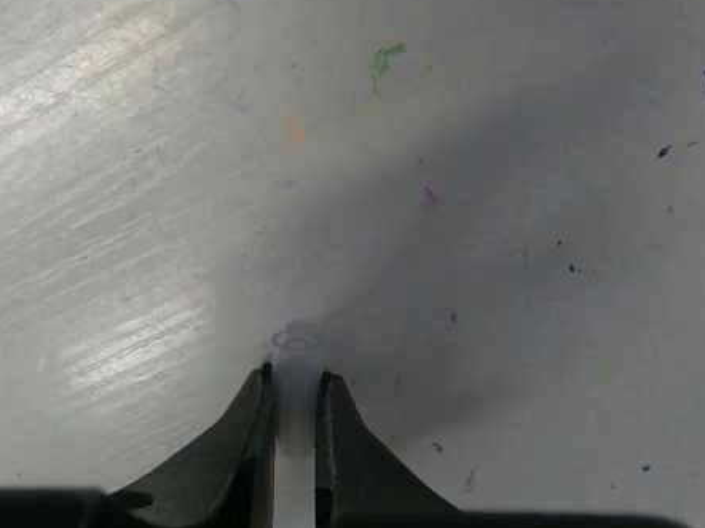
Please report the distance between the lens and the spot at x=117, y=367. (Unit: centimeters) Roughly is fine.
Approx. 15 centimeters

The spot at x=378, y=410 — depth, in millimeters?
Approx. 155 millimeters

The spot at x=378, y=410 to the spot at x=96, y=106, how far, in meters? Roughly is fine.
Approx. 0.09 meters

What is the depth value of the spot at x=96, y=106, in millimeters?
Approx. 128 millimeters

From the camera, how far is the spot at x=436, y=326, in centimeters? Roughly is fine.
Approx. 15 centimeters

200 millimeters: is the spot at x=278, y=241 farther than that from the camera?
No

